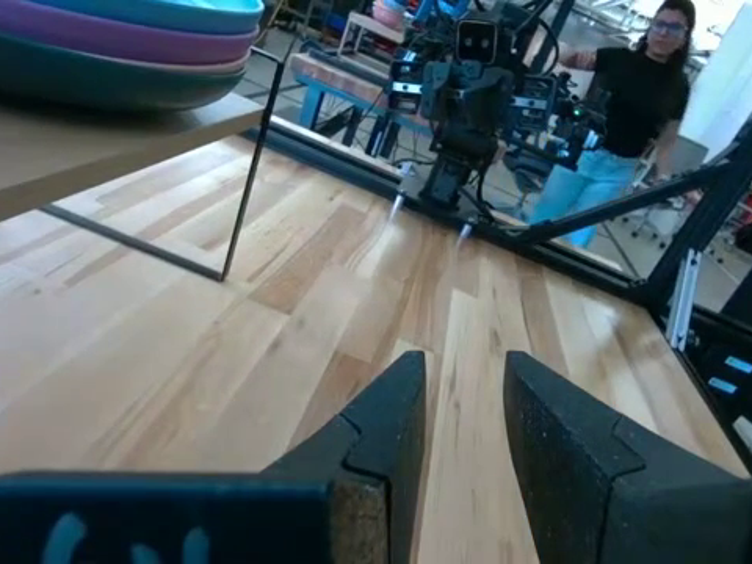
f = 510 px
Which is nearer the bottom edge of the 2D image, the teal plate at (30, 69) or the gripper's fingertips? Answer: The gripper's fingertips are nearer the bottom of the 2D image than the teal plate at (30, 69).
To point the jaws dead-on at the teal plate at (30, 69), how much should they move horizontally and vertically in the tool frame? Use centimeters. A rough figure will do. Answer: It's 15 cm left and 7 cm up.
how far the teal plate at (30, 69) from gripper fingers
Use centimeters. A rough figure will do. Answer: Estimated at 19 cm.
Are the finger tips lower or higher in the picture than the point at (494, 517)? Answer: In the picture, the finger tips appear higher than the point at (494, 517).
